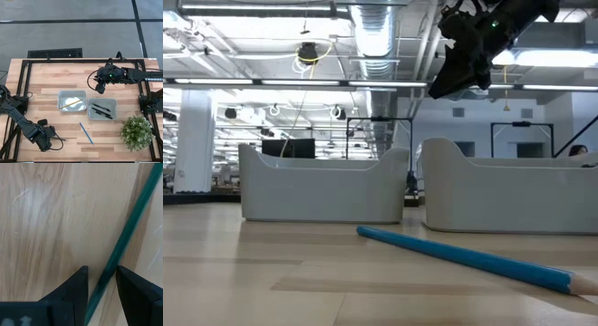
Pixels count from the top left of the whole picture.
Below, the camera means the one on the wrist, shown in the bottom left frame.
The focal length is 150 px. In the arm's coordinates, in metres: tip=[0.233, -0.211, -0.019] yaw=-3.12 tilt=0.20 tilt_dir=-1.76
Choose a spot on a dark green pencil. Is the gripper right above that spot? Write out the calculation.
Dark green pencil: at (132, 222)
Where the gripper would land: (101, 272)
Offset right in the picture ≈ 0.019 m
Offset up in the picture ≈ 0.037 m
Picture right, in the arm's axes = (cos(yaw), sin(yaw)) = (cos(-3.12), sin(-3.12)) = (-1.000, -0.022)
Picture up, in the arm's axes = (-sin(yaw), cos(yaw)) = (0.022, -1.000)
Move = offset right * picture right + offset up * picture up = 0.019 * (-1.000, -0.022) + 0.037 * (0.022, -1.000) = (-0.018, -0.037) m
Goal = tip + move = (0.233, -0.211) + (-0.018, -0.037) = (0.215, -0.248) m
Length of the move = sqrt((-0.018)^2 + (-0.037)^2) = 0.041 m
Lined up (within 0.02 m)? 0.041 >= 0.02, so no
